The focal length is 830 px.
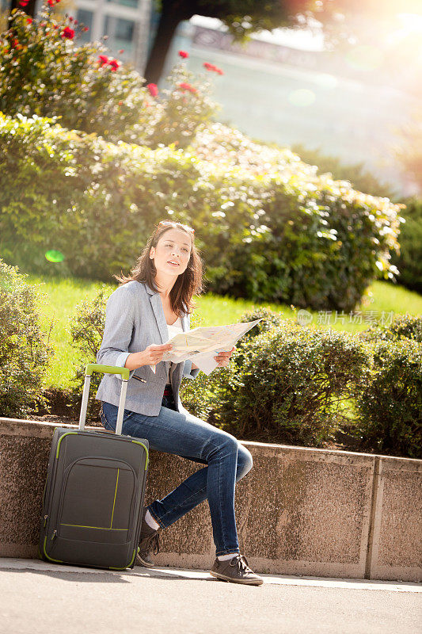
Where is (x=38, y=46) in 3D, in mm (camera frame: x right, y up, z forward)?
(-1846, 2892, 8930)

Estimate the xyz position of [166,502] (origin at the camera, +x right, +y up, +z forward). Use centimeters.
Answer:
(-24, -101, 457)

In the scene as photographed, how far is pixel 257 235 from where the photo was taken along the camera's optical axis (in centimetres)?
930

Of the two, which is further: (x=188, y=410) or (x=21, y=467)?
(x=188, y=410)

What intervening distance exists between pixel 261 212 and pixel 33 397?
16.1ft

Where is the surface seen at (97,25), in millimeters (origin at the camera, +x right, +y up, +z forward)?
(-8396, 21578, 61906)

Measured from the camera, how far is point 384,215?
35.0 ft

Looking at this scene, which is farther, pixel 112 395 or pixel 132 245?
pixel 132 245

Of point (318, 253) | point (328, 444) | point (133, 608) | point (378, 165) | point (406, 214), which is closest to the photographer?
point (133, 608)

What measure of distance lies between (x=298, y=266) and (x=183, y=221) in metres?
2.02

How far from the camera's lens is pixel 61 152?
7672 mm

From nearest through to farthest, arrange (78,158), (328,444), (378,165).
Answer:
(328,444) → (78,158) → (378,165)

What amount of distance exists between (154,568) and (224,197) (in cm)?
497

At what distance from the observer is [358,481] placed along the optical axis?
5.48m

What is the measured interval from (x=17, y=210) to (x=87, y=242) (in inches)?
29.7

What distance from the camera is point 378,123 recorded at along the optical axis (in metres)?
69.2

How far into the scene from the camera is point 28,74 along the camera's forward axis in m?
8.91

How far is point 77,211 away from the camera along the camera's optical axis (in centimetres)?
784

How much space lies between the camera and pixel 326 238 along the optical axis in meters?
10.1

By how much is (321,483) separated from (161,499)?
3.98 ft

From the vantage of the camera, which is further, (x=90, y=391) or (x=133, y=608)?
(x=90, y=391)

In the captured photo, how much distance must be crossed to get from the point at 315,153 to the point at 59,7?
32.3ft

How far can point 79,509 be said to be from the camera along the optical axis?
4.06m
